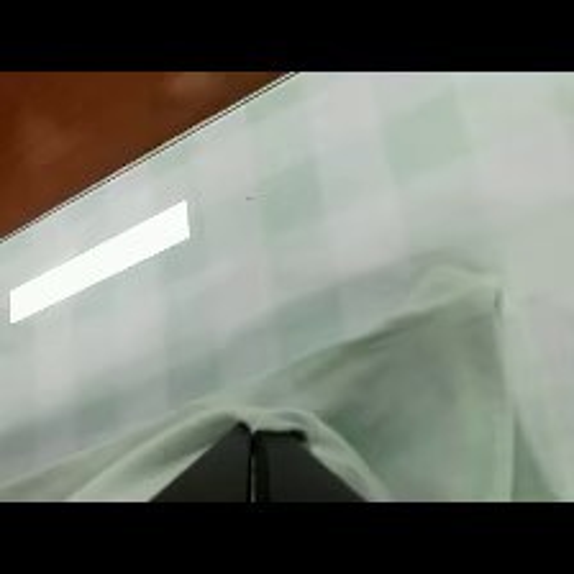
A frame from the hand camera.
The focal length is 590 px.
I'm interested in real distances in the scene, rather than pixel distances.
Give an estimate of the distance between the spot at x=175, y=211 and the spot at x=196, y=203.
0.016 m.
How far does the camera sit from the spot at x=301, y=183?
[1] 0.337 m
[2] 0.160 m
1
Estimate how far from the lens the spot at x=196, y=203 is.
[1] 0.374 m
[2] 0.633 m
1
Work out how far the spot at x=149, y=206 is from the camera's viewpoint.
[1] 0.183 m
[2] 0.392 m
2
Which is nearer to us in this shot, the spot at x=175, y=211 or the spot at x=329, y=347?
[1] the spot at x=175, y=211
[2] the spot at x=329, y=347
2
